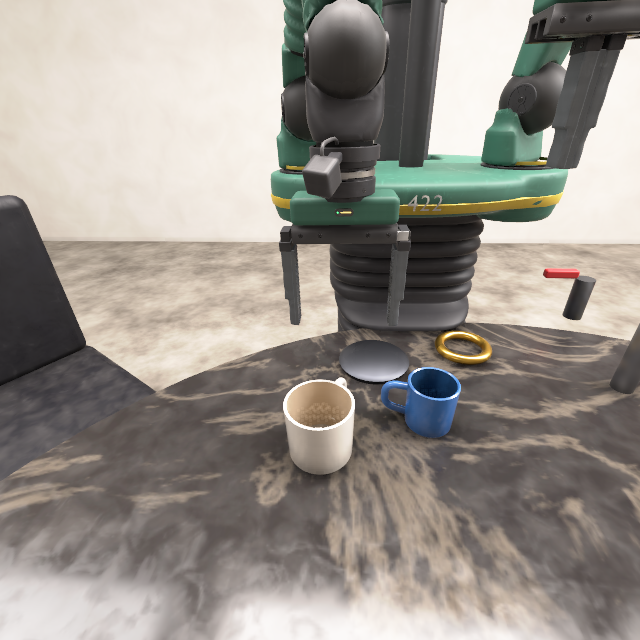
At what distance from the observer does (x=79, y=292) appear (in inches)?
108.57

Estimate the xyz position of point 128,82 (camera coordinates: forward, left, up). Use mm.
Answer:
(3156, 1738, 2155)

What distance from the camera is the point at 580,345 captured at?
67.4 cm

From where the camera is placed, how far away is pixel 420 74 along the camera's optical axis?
611 millimetres

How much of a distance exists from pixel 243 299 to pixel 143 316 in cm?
68.2

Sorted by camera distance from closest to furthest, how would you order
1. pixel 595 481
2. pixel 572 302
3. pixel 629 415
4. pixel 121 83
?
pixel 595 481, pixel 629 415, pixel 572 302, pixel 121 83

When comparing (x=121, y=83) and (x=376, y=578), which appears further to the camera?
(x=121, y=83)

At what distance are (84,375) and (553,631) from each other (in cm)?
111.9

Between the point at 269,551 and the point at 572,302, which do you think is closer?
the point at 269,551

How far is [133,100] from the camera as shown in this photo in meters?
3.23

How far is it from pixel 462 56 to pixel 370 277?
3.08 meters

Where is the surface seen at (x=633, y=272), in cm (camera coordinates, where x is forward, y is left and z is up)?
(279.5, -251.9, 38.2)

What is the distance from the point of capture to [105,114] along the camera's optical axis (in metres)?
3.31

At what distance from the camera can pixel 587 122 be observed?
333mm

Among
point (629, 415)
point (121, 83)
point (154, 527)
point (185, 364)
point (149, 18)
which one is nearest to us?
point (154, 527)

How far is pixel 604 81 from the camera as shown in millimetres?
317

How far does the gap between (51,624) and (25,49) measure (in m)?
4.56

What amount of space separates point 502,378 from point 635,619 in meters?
0.33

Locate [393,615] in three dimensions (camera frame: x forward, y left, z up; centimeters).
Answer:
(31.7, -6.7, -26.9)

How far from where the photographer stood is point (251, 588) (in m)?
0.34

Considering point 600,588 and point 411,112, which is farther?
point 411,112

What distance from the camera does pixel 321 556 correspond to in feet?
1.19

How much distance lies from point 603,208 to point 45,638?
14.256ft
